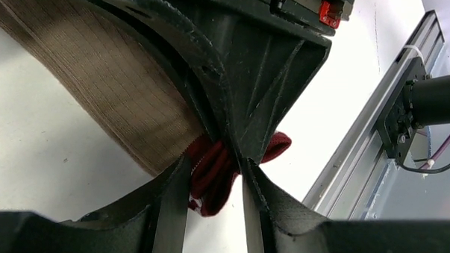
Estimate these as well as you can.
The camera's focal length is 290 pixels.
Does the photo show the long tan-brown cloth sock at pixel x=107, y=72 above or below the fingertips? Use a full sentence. The long tan-brown cloth sock at pixel x=107, y=72 appears above the fingertips in the photo.
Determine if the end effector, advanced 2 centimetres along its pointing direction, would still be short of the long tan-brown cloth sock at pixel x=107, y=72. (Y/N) Y.
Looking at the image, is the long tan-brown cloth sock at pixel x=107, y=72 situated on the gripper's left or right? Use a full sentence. The side of the gripper that the long tan-brown cloth sock at pixel x=107, y=72 is on is the left.
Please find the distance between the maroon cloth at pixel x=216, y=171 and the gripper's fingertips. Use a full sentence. Distance from the claw tips to the maroon cloth at pixel x=216, y=171 is estimated at 6 millimetres.
